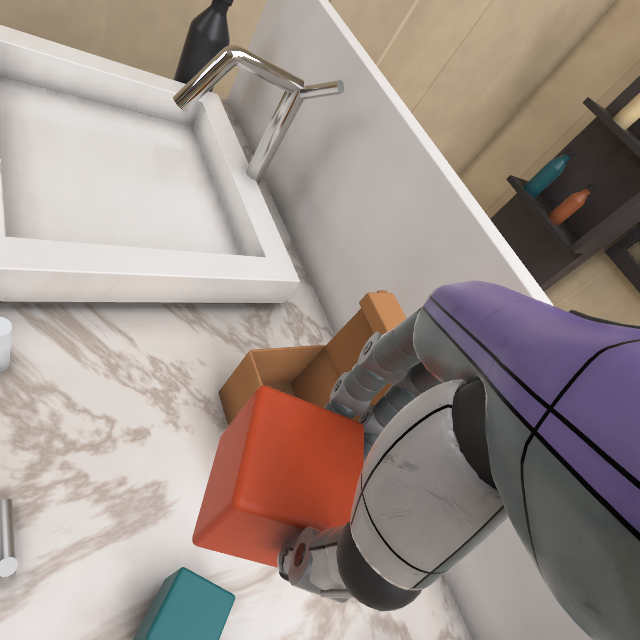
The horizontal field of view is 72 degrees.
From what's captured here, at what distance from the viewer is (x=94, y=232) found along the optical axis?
0.53 metres

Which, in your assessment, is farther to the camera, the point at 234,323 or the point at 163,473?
the point at 234,323

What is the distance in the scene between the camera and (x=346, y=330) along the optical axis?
0.47m

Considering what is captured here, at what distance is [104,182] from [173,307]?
7.97 inches

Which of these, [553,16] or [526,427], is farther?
[553,16]

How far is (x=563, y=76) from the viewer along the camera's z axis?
1.97 metres

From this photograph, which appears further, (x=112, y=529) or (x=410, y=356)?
(x=112, y=529)

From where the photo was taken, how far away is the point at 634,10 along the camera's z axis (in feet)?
5.77

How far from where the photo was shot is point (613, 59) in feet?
5.97

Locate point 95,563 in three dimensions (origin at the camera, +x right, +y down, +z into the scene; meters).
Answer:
(-0.179, 0.194, 0.352)

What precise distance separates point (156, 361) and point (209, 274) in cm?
11.4

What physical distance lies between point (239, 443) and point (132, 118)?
69.1cm

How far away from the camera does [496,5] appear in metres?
1.63

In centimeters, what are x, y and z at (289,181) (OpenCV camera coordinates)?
(-5.1, -23.2, 73.8)

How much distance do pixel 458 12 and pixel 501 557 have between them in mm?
1800

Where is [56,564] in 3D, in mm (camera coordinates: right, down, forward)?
(-203, 188, 339)

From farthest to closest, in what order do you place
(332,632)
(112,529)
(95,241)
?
(95,241) > (332,632) > (112,529)

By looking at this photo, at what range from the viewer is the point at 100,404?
426 mm

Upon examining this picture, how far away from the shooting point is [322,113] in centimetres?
66.6

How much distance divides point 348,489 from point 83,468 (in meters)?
0.32

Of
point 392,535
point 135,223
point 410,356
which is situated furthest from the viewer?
point 135,223

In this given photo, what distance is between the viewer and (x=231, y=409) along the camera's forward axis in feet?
1.55

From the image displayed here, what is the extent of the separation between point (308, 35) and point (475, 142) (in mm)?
1798
